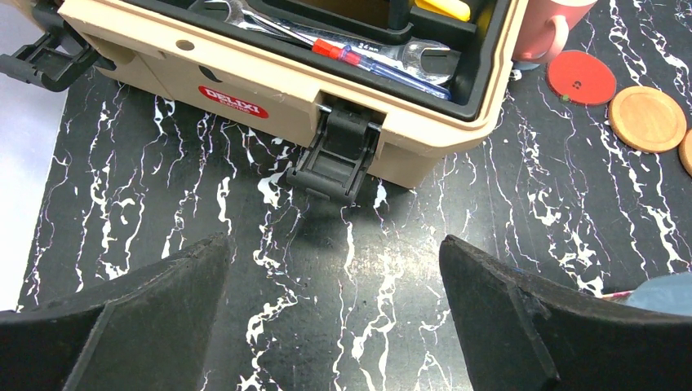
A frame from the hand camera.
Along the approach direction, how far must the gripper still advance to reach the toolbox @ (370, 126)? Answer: 122 millimetres
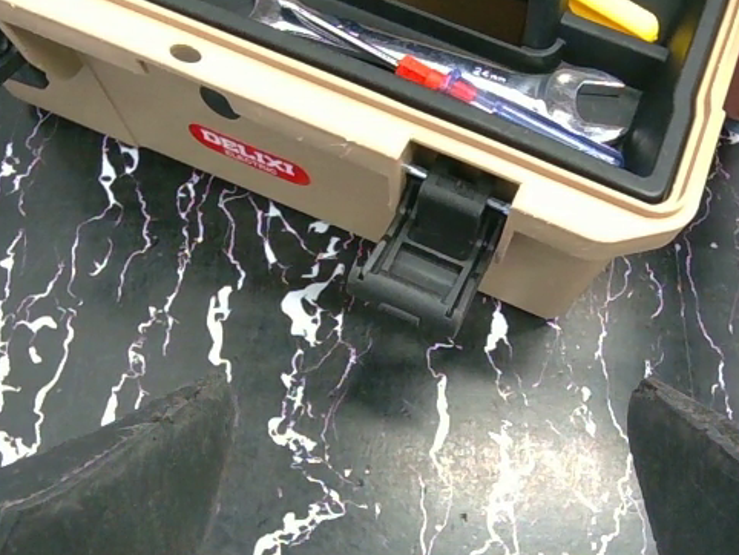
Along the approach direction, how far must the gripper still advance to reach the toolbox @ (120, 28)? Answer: 193 millimetres
